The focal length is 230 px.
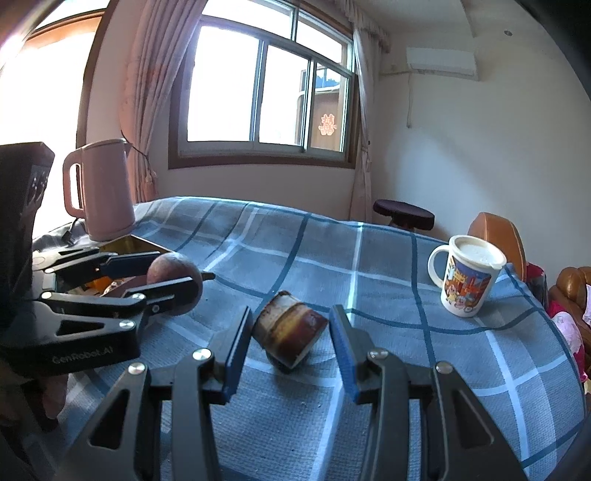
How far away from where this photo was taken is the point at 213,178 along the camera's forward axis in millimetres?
1301

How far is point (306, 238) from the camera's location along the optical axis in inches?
15.72

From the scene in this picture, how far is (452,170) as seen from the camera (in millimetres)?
1732

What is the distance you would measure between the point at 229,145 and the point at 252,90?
0.471m

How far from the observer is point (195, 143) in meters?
1.166

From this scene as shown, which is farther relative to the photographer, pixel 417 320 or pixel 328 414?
pixel 417 320

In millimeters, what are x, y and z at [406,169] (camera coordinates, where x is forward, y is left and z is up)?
(2118, -1298, 914)

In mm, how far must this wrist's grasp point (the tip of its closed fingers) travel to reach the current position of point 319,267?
229

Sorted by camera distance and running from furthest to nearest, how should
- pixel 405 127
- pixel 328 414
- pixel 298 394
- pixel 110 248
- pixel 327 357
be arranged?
1. pixel 405 127
2. pixel 110 248
3. pixel 327 357
4. pixel 298 394
5. pixel 328 414

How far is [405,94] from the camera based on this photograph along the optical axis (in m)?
1.793

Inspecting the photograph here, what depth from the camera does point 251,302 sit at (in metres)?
0.271

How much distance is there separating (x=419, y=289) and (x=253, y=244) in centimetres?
29.4

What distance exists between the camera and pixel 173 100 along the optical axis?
2.991ft

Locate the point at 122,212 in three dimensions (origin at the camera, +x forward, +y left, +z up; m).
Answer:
(0.420, 0.388, 0.095)

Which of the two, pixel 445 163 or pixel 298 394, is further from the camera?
pixel 445 163

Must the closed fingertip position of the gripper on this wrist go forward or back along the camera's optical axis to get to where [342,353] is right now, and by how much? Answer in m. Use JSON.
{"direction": "back", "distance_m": 0.044}

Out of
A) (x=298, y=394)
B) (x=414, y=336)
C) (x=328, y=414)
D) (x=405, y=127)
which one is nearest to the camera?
(x=328, y=414)

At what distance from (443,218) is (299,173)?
156.9 centimetres

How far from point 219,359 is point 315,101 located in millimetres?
2192

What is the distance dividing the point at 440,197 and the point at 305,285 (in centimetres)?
232.2

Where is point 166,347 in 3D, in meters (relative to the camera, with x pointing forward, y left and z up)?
(0.184, 0.119, -0.092)

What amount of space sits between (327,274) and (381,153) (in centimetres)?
249.3

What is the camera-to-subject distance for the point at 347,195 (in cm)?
235.2

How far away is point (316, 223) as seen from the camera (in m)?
0.416

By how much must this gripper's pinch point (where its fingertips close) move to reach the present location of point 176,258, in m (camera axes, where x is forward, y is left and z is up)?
(0.025, 0.085, 0.033)

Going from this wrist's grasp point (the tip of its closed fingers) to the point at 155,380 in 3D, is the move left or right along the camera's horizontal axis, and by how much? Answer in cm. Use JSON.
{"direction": "left", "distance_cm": 4.9}

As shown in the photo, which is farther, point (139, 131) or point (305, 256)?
point (139, 131)
